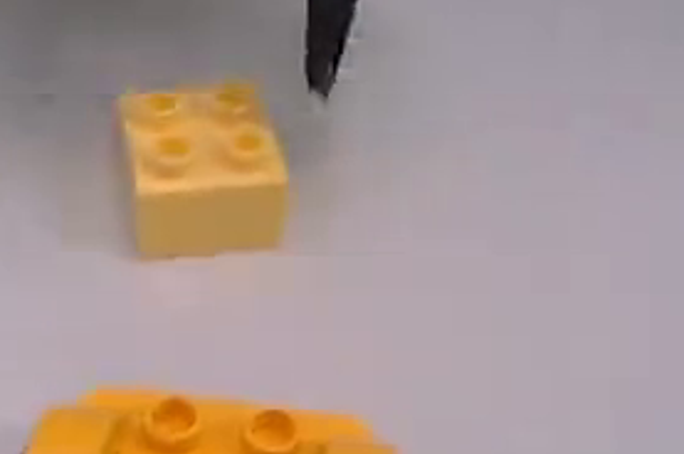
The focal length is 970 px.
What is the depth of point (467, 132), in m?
0.249
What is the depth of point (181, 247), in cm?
20.7
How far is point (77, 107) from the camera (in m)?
0.242
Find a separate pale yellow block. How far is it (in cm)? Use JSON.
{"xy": [208, 169], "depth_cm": 20.0}
